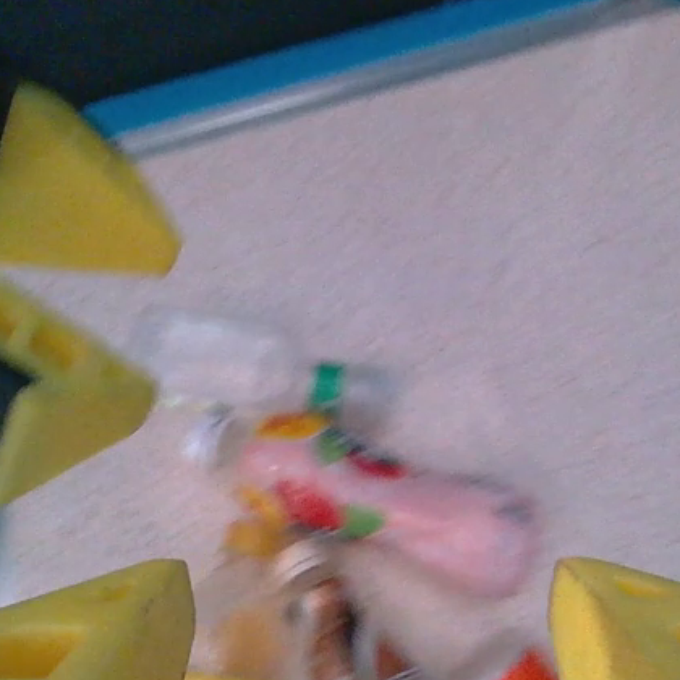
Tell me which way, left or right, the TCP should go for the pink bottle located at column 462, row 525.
Right
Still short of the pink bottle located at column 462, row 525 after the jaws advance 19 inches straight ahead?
Nope
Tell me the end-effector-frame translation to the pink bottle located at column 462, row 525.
Right by 2.0 inches, then down by 6.1 inches, then forward by 7.5 inches
